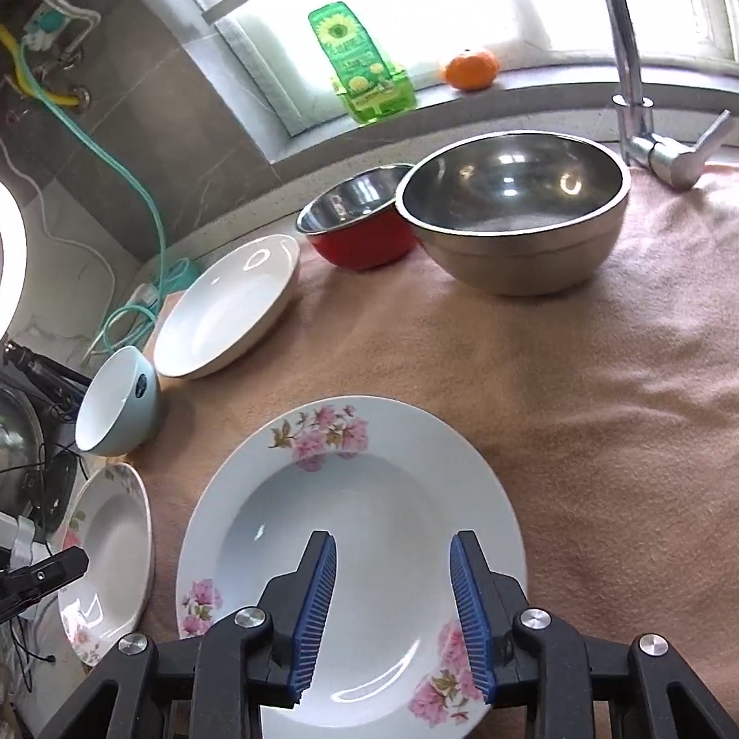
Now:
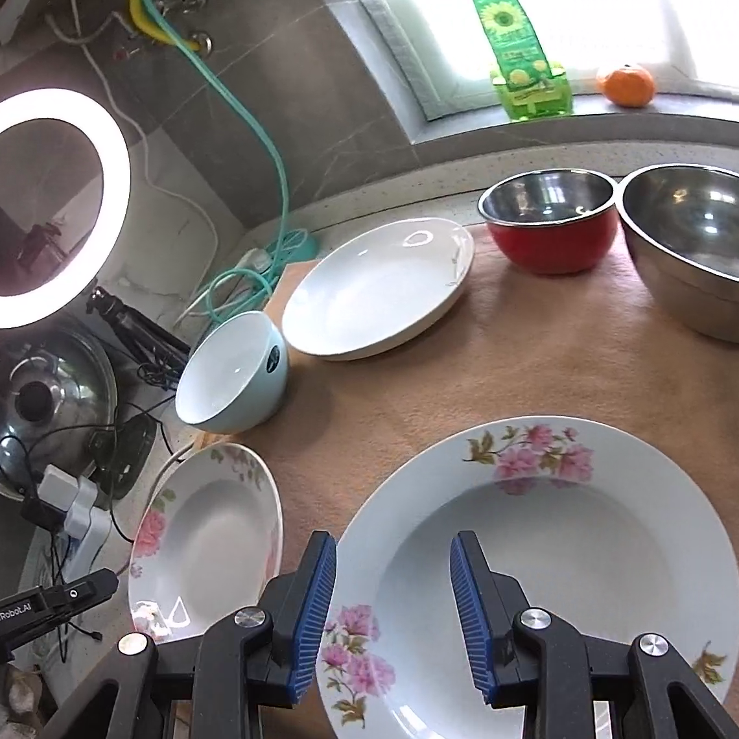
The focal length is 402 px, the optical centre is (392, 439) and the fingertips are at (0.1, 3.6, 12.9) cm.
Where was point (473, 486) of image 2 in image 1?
[279, 468]
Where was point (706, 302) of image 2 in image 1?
[488, 264]
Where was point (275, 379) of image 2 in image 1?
[145, 402]
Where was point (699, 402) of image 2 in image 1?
[493, 360]
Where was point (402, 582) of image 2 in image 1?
[236, 557]
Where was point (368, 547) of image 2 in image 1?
[207, 532]
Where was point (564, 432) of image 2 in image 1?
[344, 410]
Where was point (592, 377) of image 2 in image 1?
[390, 356]
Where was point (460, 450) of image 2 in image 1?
[266, 439]
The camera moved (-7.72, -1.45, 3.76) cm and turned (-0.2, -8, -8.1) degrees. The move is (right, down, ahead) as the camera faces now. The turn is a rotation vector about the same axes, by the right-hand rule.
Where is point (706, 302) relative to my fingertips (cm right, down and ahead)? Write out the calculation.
Same point in image 1: (488, 264)
Lens distortion: too large to triangulate
Depth ≈ 14.9 cm
Right of the camera ≈ 16.0 cm
Down from the camera ≈ -7.0 cm
From the fingertips = (right, down, depth) - fingertips = (16.0, -7.0, 14.9) - (0.1, 3.6, 12.9) = (15.9, -10.6, 2.0) cm
Would the fingertips close on that exact spot? no
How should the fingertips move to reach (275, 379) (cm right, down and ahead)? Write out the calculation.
Same point in image 1: (145, 402)
Lens distortion: too large to triangulate
Depth ≈ 29.2 cm
Right of the camera ≈ -8.8 cm
Down from the camera ≈ -4.5 cm
From the fingertips = (right, down, depth) - fingertips = (-8.8, -4.5, 29.2) - (0.1, 3.6, 12.9) = (-8.9, -8.1, 16.3) cm
Would the fingertips close on that exact spot? no
